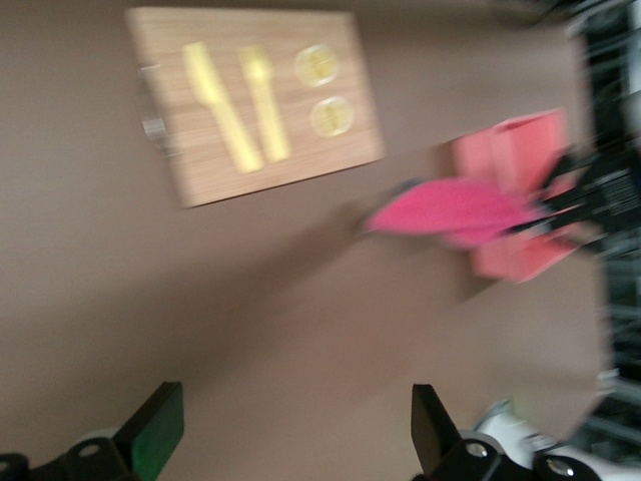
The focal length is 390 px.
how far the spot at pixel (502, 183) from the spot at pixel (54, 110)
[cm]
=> Approximately 73.1 cm.
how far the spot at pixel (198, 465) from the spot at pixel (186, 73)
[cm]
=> Approximately 51.5 cm.
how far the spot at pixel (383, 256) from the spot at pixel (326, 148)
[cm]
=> Approximately 21.9 cm.
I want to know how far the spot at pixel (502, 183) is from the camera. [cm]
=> About 76.1 cm.
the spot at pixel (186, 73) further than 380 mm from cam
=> yes
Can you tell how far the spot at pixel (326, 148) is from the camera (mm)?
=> I'd say 616 mm.
